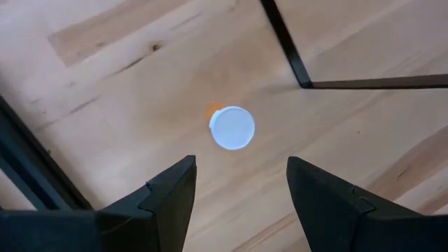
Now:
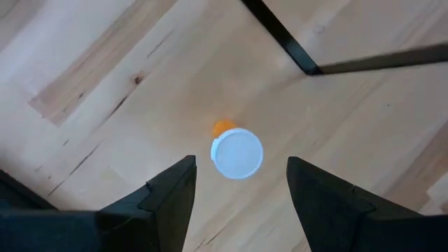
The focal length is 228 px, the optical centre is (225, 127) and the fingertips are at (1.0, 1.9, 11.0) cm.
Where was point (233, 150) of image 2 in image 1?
[230, 125]
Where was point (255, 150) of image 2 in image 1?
[248, 126]
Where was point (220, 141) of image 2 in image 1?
[220, 113]
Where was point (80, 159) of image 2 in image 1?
[79, 103]
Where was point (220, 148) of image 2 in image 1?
[219, 119]
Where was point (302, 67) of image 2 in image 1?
[298, 79]
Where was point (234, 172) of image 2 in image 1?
[227, 142]
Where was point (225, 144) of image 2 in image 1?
[224, 116]
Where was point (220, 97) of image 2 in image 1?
[223, 86]
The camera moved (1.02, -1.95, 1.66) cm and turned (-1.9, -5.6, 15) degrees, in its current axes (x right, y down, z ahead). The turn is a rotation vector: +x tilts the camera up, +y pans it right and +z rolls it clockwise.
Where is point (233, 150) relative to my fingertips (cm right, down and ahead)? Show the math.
In image 1: (230, 125)
Lens distortion: small
Corrected for the turn = (230, 125) rotated by (1.9, 5.6, -15) degrees = (250, 113)
Disparity in y = 113 - 150 = -37 px
Pixels from centre = 113 - 127 = -14 px
Depth = (focal length · move down - pixels from centre · move ahead) / disparity = (228 · (-1.95) - (-14) · 1.66) / (-37) = (-444.6 - (-23.24)) / (-37) = -421.36 / (-37) = 11.4 cm
Right of the camera = (x - centre x) · depth / focal length = (233 - 225) · 11.4 / 228 = 0.4 cm
Down from the camera = (y - centre y) · depth / focal length = (150 - 127) · 11.4 / 228 = 1.1 cm
Offset = (right, down, depth) - fingertips = (0.4, 1.1, 11.4) - (1.0, 1.9, 11.0) = (-0.6, -0.8, 0.4) cm
Is that point where the fingertips would close? maybe
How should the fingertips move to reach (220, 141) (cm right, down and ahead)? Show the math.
In image 1: (220, 113)
Lens distortion: small
Corrected for the turn = (220, 113) rotated by (1.9, 5.6, -15) degrees = (238, 104)
Disparity in y = 104 - 141 = -37 px
Pixels from centre = 104 - 127 = -23 px
Depth = (focal length · move down - pixels from centre · move ahead) / disparity = (228 · (-1.95) - (-23) · 1.66) / (-37) = (-444.6 - (-38.18)) / (-37) = -406.42 / (-37) = 11.0 cm
Right of the camera = (x - centre x) · depth / focal length = (220 - 225) · 11.0 / 228 = -0.2 cm
Down from the camera = (y - centre y) · depth / focal length = (141 - 127) · 11.0 / 228 = 0.7 cm
Offset = (right, down, depth) - fingertips = (-0.2, 0.7, 11.0) - (1.0, 1.9, 11.0) = (-1.2, -1.2, 0.0) cm
Is that point where the fingertips would close? maybe
